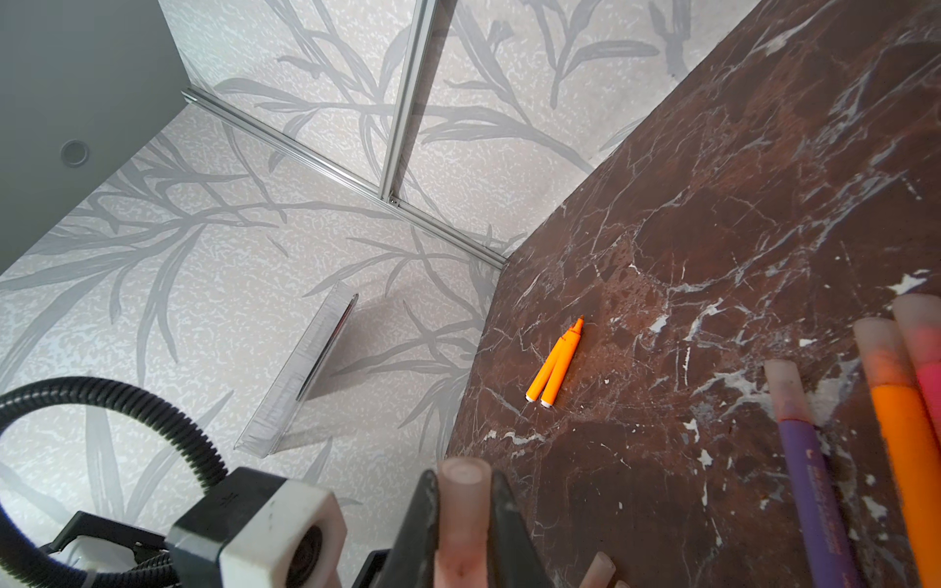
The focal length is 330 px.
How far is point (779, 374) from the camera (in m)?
0.20
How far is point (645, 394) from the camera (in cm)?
30.4
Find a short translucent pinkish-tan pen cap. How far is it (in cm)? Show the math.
Location: (789, 401)
Endpoints: (780, 360), (794, 419)
Apparent span = √((794 − 780)² + (419 − 360)²) = 61 px
Actual span ≈ 3.4 cm
Distance from the camera = focal length × actual span ÷ apparent span = 330 × 3.4 ÷ 61 = 18.4 cm
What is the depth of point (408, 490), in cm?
75.2
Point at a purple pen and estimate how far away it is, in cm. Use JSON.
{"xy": [834, 572], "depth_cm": 15.0}
